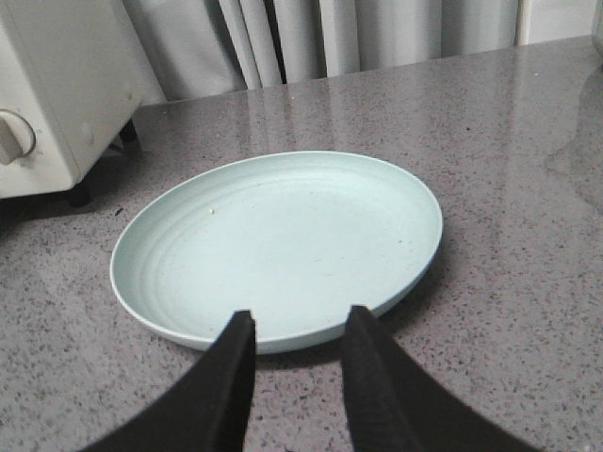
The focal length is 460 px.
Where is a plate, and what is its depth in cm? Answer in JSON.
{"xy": [294, 237], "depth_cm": 31.2}
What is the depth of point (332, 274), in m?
0.28
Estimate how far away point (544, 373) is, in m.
0.20
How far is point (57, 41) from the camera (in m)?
0.36
